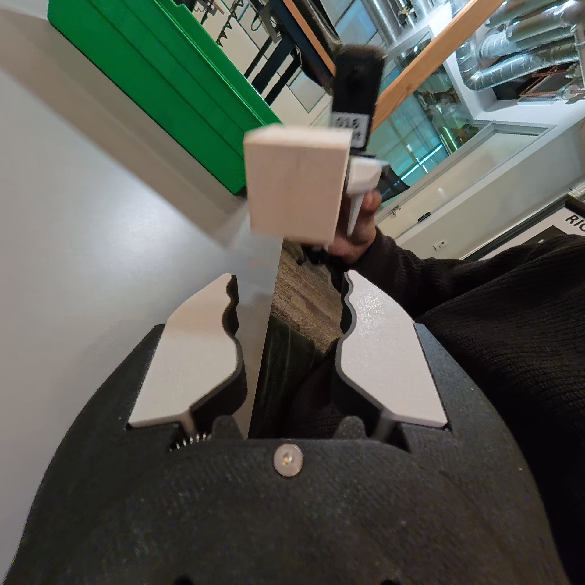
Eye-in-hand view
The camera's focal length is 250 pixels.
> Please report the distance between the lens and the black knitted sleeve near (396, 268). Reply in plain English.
Close to 38.4 cm.
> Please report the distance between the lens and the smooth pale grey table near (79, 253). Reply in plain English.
Close to 15.7 cm.
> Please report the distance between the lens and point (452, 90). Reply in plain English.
Close to 383.8 cm.
